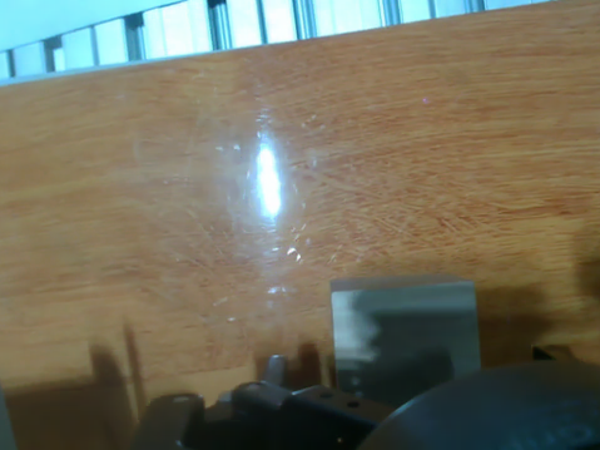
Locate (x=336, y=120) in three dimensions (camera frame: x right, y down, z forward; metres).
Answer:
(0.019, -0.055, 0.298)

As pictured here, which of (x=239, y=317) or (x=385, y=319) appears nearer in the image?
(x=385, y=319)

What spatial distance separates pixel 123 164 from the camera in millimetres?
300

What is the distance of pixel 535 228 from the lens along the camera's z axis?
0.966ft

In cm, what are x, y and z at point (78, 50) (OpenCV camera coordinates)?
(-11.8, -9.3, 30.6)

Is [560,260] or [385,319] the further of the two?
[560,260]

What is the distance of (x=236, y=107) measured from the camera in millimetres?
300

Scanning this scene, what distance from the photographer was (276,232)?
297 millimetres

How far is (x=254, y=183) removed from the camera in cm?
29.8

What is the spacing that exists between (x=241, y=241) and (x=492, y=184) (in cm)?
13.5

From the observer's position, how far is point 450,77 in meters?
0.30

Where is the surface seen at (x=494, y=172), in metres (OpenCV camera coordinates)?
(0.102, -0.028, 0.296)

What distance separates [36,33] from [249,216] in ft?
0.49

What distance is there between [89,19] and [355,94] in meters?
0.15

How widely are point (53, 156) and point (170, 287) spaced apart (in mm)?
93

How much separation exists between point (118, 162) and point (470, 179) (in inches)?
7.29

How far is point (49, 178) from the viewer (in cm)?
30.1

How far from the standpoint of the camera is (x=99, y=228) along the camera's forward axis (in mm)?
300

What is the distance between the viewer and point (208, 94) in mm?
300

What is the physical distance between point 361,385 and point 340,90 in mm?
151

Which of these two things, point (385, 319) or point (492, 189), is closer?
point (385, 319)
